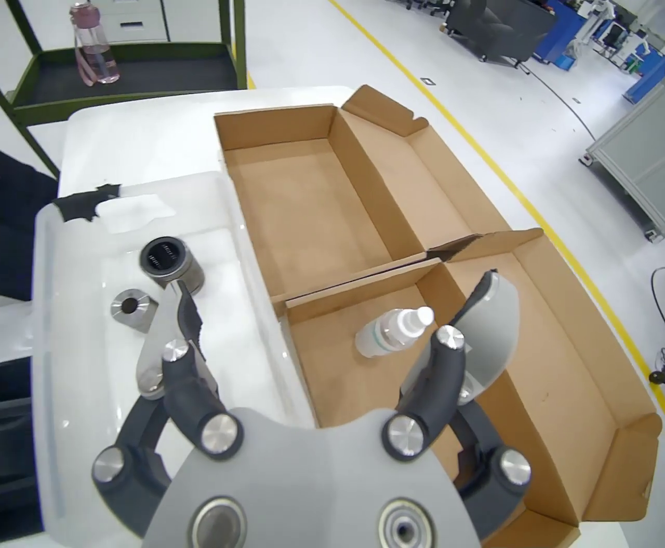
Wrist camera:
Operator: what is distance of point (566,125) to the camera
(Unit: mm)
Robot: Around 2077 millimetres
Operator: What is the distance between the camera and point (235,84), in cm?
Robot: Around 82.0 centimetres
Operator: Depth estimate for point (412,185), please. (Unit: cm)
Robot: Around 41.2 centimetres
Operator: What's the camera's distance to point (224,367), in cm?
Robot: Around 28.7 centimetres
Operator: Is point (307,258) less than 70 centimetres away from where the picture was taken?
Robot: Yes
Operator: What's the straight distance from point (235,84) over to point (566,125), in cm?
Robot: Around 290.1 centimetres
